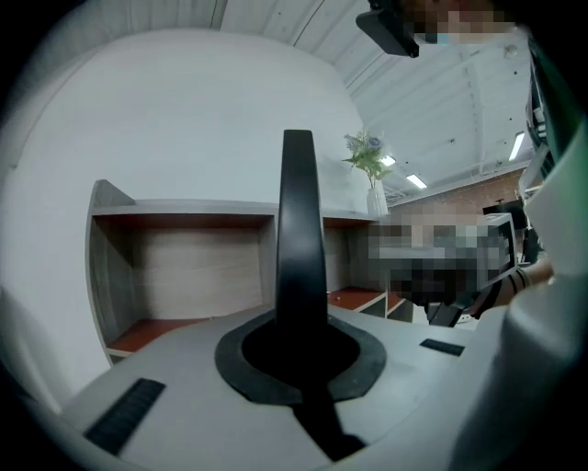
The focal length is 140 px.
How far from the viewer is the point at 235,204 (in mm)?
355

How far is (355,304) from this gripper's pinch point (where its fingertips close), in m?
0.276

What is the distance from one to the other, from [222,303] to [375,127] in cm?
298.7

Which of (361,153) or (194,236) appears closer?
(194,236)

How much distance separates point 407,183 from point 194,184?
18.815 ft

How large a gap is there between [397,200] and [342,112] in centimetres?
582.5

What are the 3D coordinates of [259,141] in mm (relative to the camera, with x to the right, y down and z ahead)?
(-117, -313, 405)

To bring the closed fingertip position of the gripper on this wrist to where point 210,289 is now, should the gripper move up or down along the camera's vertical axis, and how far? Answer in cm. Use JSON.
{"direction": "down", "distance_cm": 7.8}

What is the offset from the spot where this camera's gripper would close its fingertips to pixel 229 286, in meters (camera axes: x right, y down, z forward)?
(-0.170, 0.074, 0.204)

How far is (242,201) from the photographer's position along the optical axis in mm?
363

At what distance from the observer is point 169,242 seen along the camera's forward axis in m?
0.265

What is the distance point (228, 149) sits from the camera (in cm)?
35.9

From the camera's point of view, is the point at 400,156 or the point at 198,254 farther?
the point at 400,156

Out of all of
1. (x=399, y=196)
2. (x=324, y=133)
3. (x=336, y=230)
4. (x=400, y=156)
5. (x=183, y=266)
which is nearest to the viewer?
(x=183, y=266)

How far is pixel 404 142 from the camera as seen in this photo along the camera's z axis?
208.9cm

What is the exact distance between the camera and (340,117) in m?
0.632

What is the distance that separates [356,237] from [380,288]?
17.7cm

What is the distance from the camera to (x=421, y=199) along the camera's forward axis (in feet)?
14.017

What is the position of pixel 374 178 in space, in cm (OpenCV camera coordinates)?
(29.4, -21.1, 45.2)

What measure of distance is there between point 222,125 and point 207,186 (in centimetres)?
23.0

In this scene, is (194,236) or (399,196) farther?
(399,196)

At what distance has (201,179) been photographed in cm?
32.1

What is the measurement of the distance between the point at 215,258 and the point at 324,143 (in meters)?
0.598

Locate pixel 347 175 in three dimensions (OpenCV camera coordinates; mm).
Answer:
(234, -265, 566)

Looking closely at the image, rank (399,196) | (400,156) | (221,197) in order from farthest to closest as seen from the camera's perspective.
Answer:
1. (399,196)
2. (400,156)
3. (221,197)

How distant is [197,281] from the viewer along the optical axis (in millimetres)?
284

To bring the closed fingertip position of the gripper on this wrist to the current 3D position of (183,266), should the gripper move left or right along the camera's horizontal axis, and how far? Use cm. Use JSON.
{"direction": "left", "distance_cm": 27.2}
